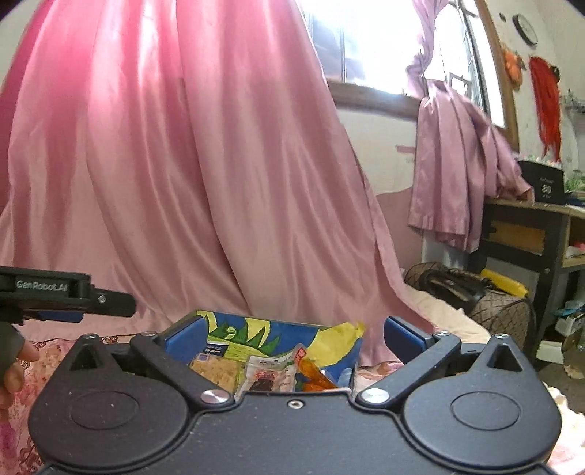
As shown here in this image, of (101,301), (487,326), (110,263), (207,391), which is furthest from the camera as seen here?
(110,263)

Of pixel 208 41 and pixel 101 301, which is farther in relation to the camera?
pixel 208 41

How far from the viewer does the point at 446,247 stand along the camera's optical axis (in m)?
0.774

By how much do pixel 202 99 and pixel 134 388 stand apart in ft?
1.837

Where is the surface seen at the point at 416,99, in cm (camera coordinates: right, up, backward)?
(37.0, 46.3, -67.8)

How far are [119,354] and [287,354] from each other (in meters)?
0.402

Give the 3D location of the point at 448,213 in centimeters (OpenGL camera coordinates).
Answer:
(40.8, 10.1, -64.0)

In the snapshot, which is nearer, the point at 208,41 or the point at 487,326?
the point at 487,326

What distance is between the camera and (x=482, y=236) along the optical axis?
71.8 centimetres

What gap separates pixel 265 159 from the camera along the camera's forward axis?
536mm

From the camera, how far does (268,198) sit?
0.543m

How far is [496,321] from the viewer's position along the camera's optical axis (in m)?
0.401

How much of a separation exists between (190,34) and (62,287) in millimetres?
637

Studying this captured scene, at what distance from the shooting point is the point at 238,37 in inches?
18.52

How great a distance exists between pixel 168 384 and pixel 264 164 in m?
0.521

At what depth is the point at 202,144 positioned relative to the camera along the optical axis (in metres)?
0.492

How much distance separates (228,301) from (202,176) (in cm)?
27.6

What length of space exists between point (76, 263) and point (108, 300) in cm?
56.0

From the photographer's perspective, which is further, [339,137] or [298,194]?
[298,194]

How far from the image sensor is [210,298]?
0.591 m

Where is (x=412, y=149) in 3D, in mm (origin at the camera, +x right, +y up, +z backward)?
(340, 296, -700)

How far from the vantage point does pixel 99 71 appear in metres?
0.393

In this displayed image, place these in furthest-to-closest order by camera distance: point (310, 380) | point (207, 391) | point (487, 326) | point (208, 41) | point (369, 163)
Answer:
1. point (369, 163)
2. point (208, 41)
3. point (487, 326)
4. point (310, 380)
5. point (207, 391)
